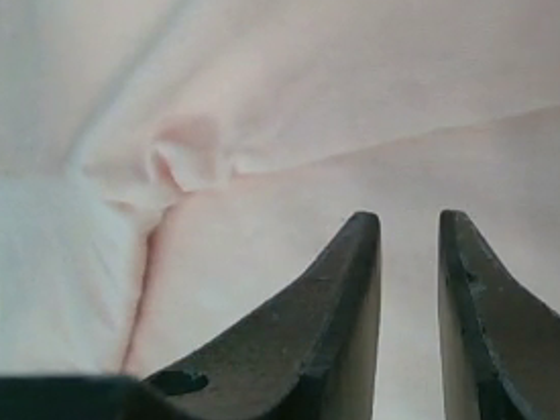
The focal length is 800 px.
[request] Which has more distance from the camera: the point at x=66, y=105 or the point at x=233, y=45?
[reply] point at x=66, y=105
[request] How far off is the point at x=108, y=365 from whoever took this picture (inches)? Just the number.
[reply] 11.5
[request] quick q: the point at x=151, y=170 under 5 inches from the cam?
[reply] Nope.
